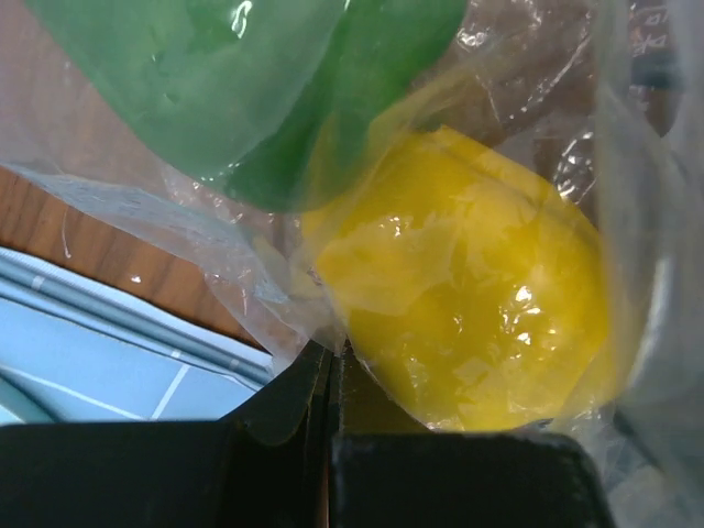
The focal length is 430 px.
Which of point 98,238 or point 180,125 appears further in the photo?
point 98,238

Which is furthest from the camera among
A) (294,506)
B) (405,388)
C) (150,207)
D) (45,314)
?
(45,314)

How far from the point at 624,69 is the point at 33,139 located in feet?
0.613

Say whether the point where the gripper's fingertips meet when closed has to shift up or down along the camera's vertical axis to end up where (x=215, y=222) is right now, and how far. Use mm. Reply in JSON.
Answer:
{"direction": "up", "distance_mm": 40}

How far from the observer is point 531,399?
12.1cm

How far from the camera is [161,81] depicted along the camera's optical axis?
12.9 cm

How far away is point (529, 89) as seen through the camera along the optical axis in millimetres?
129

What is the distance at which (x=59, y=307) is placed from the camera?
0.164m

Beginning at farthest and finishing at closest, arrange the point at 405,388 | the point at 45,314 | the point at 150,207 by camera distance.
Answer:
the point at 45,314, the point at 150,207, the point at 405,388

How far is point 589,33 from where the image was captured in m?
0.122

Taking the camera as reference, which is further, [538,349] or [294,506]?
[538,349]

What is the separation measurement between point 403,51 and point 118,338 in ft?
0.499

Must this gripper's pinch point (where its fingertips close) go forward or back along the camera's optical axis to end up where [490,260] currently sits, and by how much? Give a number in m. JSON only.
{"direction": "back", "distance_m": 0.029}

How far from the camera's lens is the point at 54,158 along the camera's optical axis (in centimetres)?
14.2

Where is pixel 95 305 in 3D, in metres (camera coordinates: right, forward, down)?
(-0.105, 0.169, 0.015)

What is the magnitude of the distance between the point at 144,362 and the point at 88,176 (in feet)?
0.275

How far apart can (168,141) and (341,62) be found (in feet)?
0.202

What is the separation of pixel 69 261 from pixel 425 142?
5.55 inches

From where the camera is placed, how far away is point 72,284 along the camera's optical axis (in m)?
0.168

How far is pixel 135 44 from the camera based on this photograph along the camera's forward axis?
0.408 feet

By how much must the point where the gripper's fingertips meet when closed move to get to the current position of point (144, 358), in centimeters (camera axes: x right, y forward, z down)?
(-8.5, 3.7, 1.5)

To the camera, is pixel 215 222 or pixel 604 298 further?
pixel 215 222

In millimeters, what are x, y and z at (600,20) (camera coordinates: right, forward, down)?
(69, 121, -70)

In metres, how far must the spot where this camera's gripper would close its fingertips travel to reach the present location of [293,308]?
0.026

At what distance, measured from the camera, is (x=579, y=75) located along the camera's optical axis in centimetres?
12.7

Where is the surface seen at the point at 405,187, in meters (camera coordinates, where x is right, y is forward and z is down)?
(0.014, 0.126, -0.023)

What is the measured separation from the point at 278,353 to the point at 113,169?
93 millimetres
